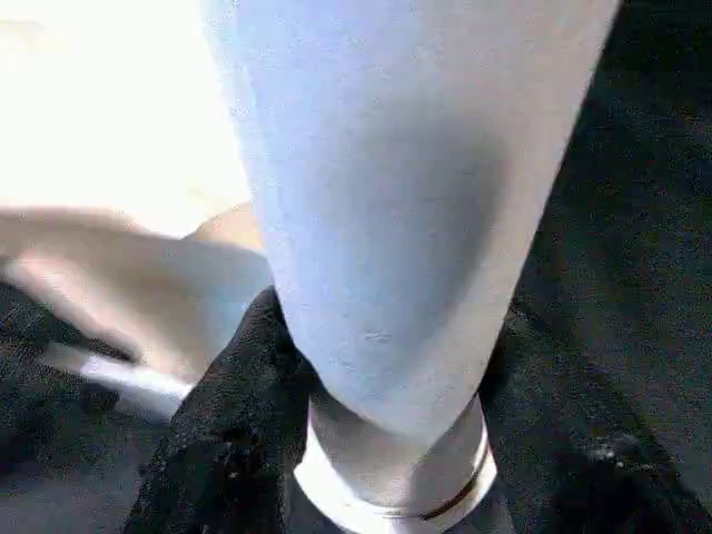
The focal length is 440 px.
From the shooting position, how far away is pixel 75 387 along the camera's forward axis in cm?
17.0

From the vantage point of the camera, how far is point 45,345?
18.2cm

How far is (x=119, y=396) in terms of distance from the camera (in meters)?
0.166

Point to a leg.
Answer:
(412,189)

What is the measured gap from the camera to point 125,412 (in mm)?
162

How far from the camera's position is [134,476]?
0.486 ft

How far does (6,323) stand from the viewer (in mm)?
190
